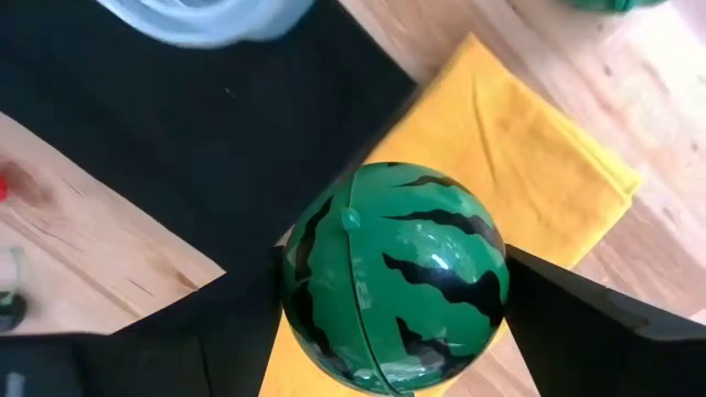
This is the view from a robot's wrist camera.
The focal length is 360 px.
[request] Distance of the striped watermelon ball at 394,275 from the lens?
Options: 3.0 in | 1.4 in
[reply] 3.0 in
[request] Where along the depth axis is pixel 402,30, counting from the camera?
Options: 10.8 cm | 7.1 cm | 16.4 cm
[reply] 16.4 cm
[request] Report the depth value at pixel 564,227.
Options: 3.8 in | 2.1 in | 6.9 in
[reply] 6.9 in
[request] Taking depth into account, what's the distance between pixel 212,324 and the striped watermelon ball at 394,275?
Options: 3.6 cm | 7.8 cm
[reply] 3.6 cm
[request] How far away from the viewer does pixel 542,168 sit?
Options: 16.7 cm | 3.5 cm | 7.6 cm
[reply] 16.7 cm
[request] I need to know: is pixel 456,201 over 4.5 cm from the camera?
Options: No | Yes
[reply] Yes
